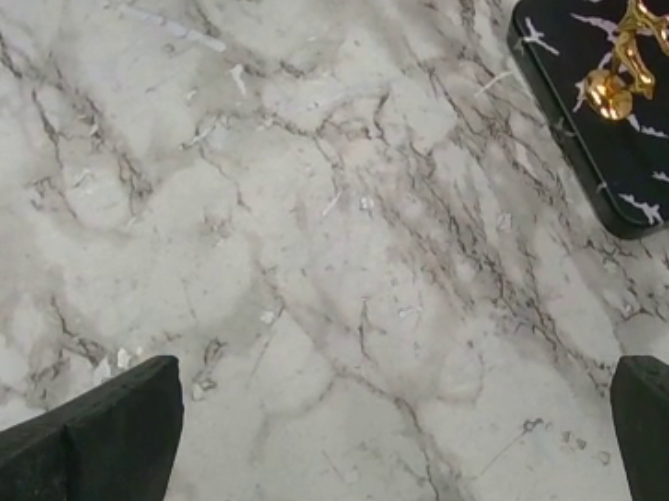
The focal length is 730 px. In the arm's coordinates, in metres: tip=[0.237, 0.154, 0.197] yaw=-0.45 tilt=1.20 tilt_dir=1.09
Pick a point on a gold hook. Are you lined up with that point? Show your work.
Gold hook: pixel (605, 87)
Spot straight below the gripper: (385, 452)
Gap right in the picture ≈ 0.108 m
Gap up in the picture ≈ 0.174 m
Picture right, in the arm's axes = (cos(yaw), sin(yaw)) = (cos(-0.45), sin(-0.45)) = (0.900, -0.435)
Picture up, in the arm's axes = (-sin(yaw), cos(yaw)) = (0.435, 0.900)
Move = gap right × picture right + gap up × picture up = 0.108 × (0.900, -0.435) + 0.174 × (0.435, 0.900) = (0.173, 0.110) m
Target = tip + move = (0.237, 0.154) + (0.173, 0.110) = (0.410, 0.264) m
Distance to move = √(0.173² + 0.110²) = 0.205 m
Lined up (within 0.02 m)? 0.205 ≥ 0.02, so no
